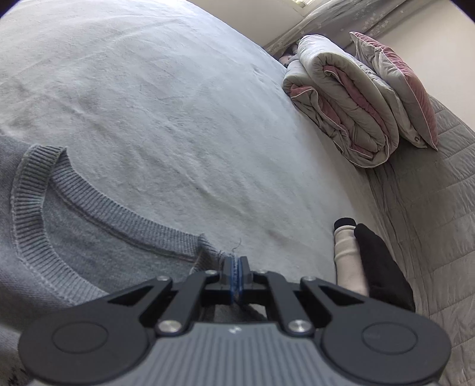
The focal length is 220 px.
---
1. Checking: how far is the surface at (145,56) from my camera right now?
26.1 cm
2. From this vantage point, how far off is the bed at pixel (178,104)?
25.5 cm
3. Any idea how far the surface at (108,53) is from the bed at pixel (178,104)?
13.7 cm
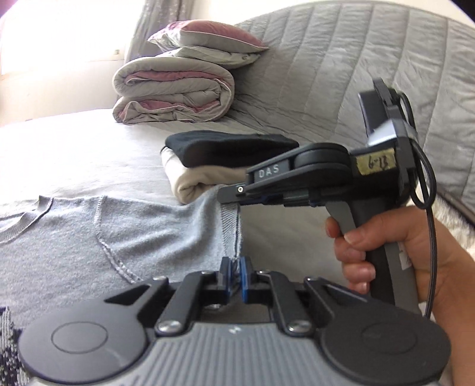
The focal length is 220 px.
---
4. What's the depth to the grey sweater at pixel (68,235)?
19.0 cm
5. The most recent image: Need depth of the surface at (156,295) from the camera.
7.8 cm
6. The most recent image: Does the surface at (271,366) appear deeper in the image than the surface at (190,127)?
nope
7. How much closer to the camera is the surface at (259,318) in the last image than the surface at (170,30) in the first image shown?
21.1 cm
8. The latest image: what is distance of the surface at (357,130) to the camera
51.0 cm
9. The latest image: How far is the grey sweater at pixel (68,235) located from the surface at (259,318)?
20.9 cm
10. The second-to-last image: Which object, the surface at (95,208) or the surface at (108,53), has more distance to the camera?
the surface at (108,53)
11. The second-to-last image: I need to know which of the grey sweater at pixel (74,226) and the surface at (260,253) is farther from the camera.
the surface at (260,253)
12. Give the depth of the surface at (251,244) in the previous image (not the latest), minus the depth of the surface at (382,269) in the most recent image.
9.8 cm
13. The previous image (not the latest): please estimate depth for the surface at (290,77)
63.3 cm
